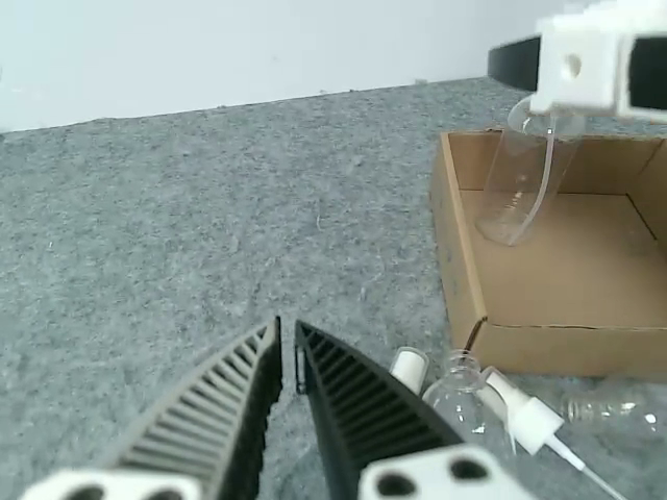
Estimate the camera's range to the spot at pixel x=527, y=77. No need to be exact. ~20 centimeters
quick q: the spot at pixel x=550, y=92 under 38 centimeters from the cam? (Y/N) Y
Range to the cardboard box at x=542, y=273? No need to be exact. ~28 centimeters
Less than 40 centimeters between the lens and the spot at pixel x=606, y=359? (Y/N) Y
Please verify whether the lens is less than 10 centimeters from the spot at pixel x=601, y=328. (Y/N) N
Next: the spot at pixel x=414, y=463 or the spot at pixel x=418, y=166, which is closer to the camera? the spot at pixel x=414, y=463
